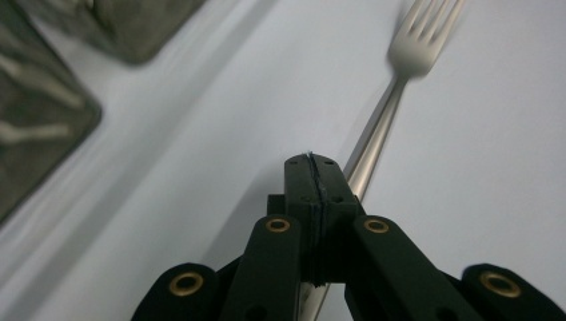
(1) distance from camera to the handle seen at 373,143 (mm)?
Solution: ~127 mm
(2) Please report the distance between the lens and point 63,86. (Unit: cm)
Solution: ~10.0 cm
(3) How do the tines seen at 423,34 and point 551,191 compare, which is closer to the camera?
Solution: Point 551,191
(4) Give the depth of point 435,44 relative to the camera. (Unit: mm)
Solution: ~152 mm
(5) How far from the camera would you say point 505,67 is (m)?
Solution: ~0.150 m
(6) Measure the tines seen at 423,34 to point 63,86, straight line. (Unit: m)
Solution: ~0.167 m
